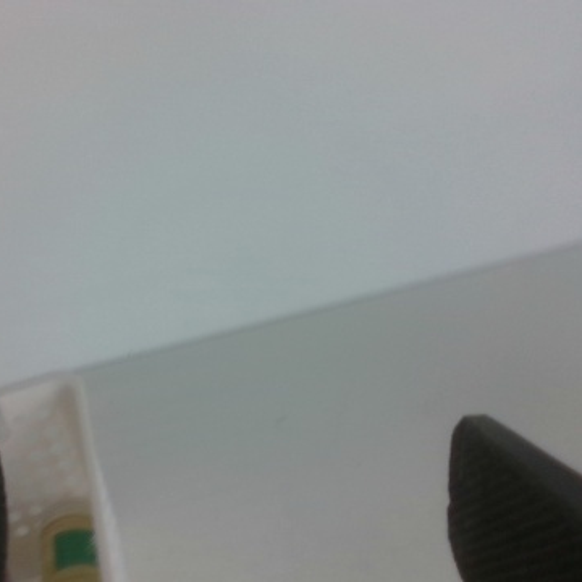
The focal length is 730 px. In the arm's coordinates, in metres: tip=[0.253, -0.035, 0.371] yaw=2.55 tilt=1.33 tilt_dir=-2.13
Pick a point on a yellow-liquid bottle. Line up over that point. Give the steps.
Yellow-liquid bottle: pixel (70, 548)
Spot straight below the gripper: below the image
Offset right in the image ~ -0.147 m
Offset up in the image ~ 0.207 m
Image right, in the arm's axes = (cos(yaw), sin(yaw)) = (cos(2.55), sin(2.55)) = (-0.830, 0.558)
Image up, in the arm's axes = (-sin(yaw), cos(yaw)) = (-0.558, -0.830)
Move = offset right * image right + offset up * image up = -0.147 * (-0.830, 0.558) + 0.207 * (-0.558, -0.830) = (0.007, -0.254) m
Target = tip + move = (0.253, -0.035) + (0.007, -0.254) = (0.260, -0.289) m
Length of the move = sqrt(0.007**2 + (-0.254)**2) = 0.254 m
Already lined up (within 0.02 m)? 0.254 >= 0.02, so no
